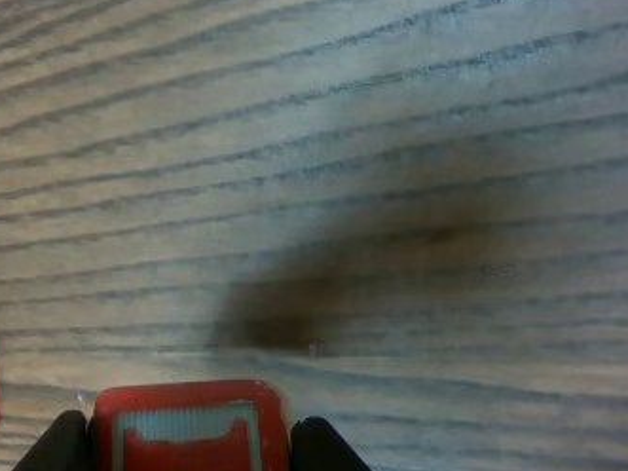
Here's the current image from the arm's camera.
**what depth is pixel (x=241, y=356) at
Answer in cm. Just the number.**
14.8

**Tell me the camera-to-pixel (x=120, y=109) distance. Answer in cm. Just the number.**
14.4

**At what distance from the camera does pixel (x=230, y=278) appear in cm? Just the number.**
14.6

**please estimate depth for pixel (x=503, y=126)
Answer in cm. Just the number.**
13.4

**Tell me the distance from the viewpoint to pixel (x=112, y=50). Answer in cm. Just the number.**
14.3

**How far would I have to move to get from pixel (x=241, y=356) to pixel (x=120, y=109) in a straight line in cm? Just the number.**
6.7

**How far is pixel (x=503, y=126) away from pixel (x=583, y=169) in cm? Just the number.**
1.7

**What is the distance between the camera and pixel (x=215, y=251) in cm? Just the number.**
14.5

